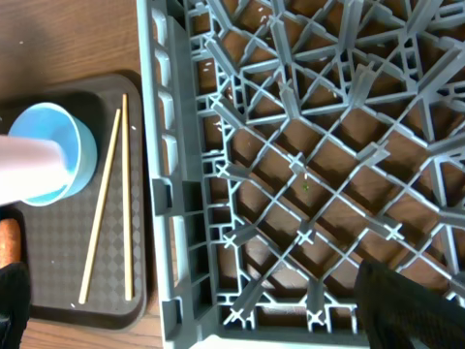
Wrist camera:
the light-blue cup at pixel (45, 122) distance along gripper axis:
30.3 centimeters
the carrot L/R:
Left
the light-blue cup at pixel (45, 122) offset from gripper (L/R):
Left 18.7 centimeters
